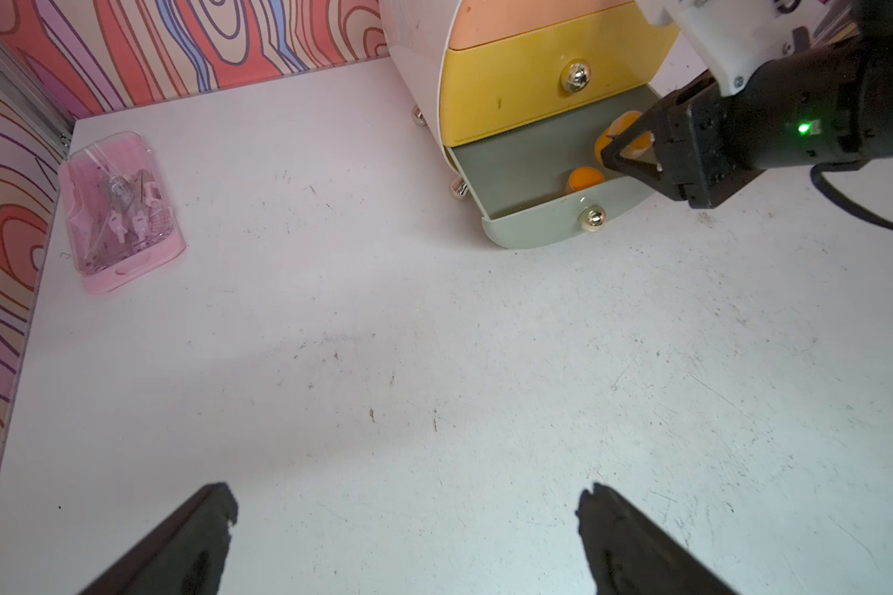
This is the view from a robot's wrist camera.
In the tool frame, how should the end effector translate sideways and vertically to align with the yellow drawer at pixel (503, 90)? right 0.080 meters, then up 0.089 meters
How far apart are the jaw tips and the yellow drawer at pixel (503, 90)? 0.300 meters
